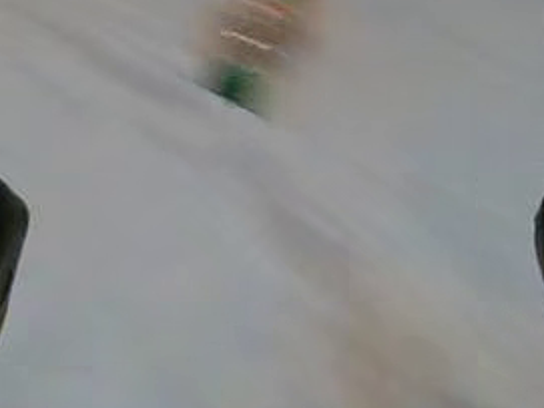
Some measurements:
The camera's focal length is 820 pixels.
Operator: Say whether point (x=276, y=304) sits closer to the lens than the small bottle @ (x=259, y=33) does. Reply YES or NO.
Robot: YES
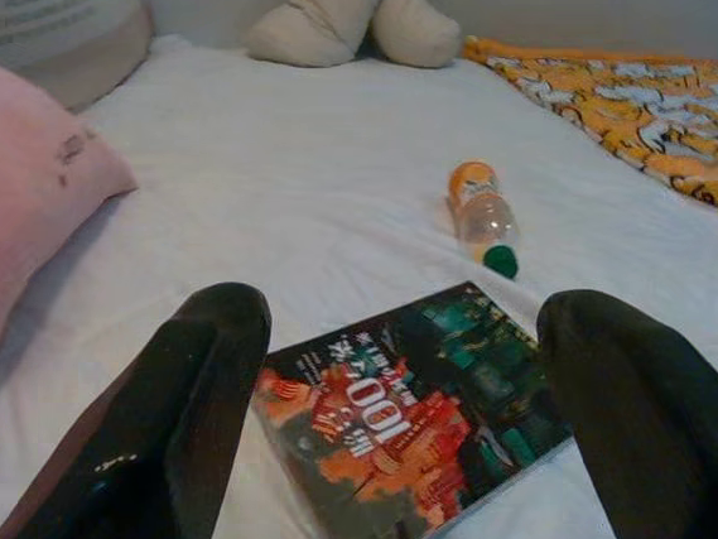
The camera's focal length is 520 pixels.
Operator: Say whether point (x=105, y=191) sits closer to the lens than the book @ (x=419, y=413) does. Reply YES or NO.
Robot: NO
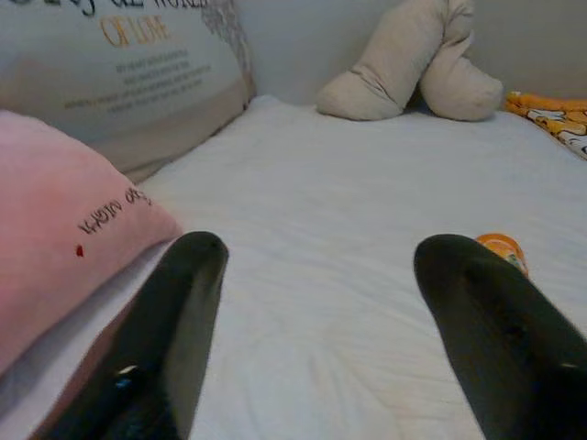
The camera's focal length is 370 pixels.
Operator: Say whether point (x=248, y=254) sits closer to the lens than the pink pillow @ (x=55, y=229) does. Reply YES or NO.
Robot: NO
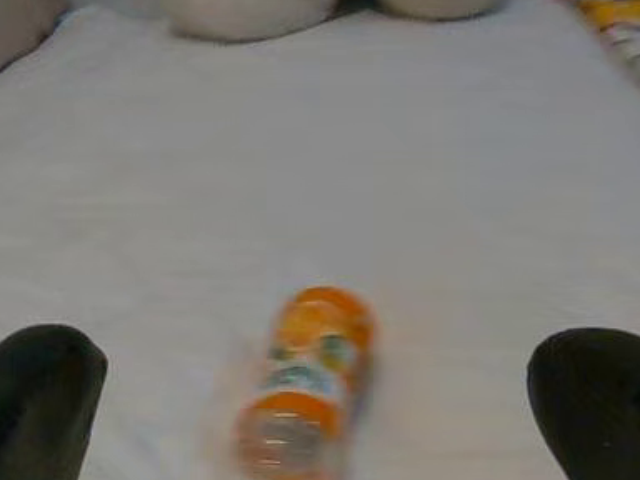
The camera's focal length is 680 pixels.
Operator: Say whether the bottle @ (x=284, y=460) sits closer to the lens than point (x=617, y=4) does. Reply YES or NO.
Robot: YES
